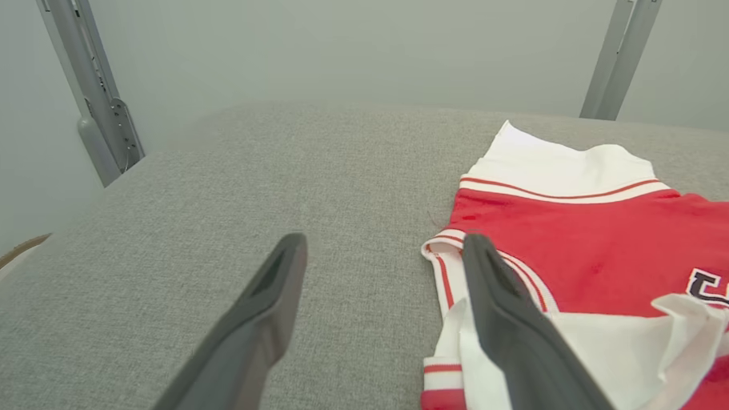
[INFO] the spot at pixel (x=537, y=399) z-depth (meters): 0.064
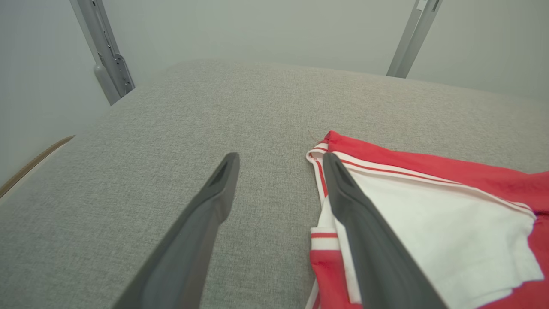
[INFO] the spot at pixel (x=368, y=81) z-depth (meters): 0.380
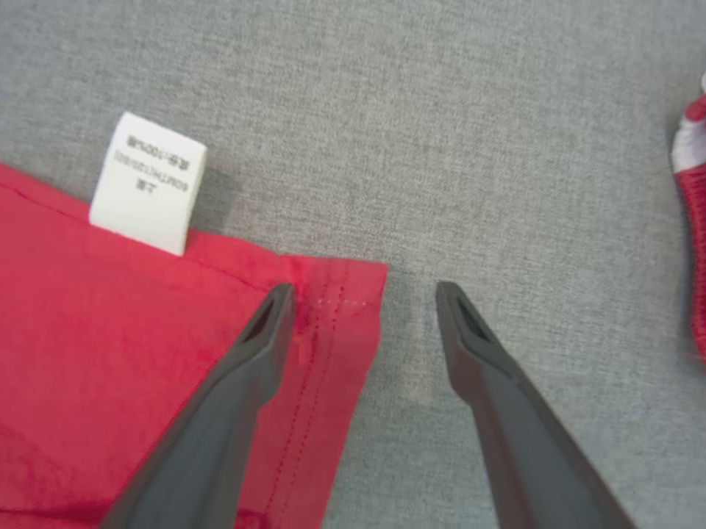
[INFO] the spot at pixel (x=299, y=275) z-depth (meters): 0.114
